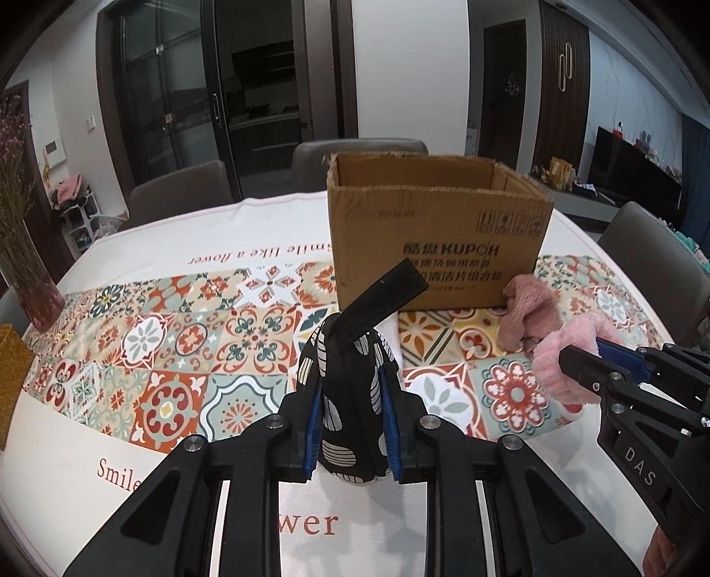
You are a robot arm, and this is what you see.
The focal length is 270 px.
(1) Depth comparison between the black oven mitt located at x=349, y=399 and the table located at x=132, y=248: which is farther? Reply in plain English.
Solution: The table is the farther one.
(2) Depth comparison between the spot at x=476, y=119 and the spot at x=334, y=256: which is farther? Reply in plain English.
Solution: The spot at x=476, y=119 is the farther one.
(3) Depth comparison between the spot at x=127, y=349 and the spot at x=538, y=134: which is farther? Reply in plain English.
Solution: The spot at x=538, y=134 is the farther one.
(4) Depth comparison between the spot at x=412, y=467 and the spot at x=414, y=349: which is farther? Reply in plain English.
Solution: The spot at x=414, y=349 is the farther one.
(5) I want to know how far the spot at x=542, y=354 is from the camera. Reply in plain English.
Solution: Maybe 15.0 cm.
